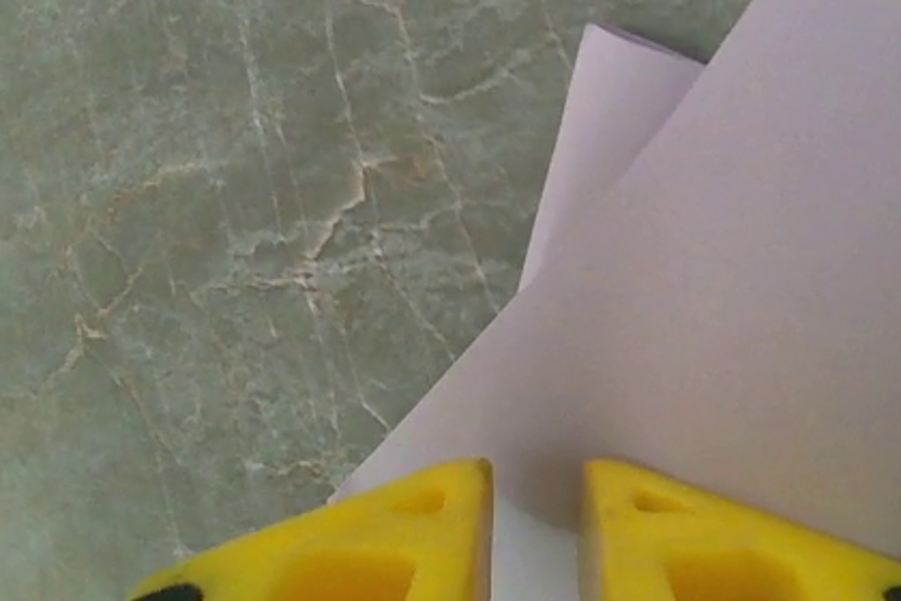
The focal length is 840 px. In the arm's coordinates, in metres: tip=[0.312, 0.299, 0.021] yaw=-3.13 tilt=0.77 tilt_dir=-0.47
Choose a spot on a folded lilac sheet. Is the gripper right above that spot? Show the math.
Folded lilac sheet: pixel (854, 297)
Spot straight below the gripper: (549, 494)
Gap right in the picture ≈ 0.032 m
Gap up in the picture ≈ 0.028 m
Picture right, in the arm's axes = (cos(yaw), sin(yaw)) = (cos(-3.13), sin(-3.13)) = (-1.000, -0.012)
Picture up, in the arm's axes = (-sin(yaw), cos(yaw)) = (0.012, -1.000)
Move = gap right × picture right + gap up × picture up = 0.032 × (-1.000, -0.012) + 0.028 × (0.012, -1.000) = (-0.032, -0.028) m
New position = tip + move = (0.312, 0.299) + (-0.032, -0.028) = (0.280, 0.271) m
Length of the move = √((-0.032)² + (-0.028)²) = 0.043 m
Lined up (within 0.02 m)? 0.043 ≥ 0.02, so no
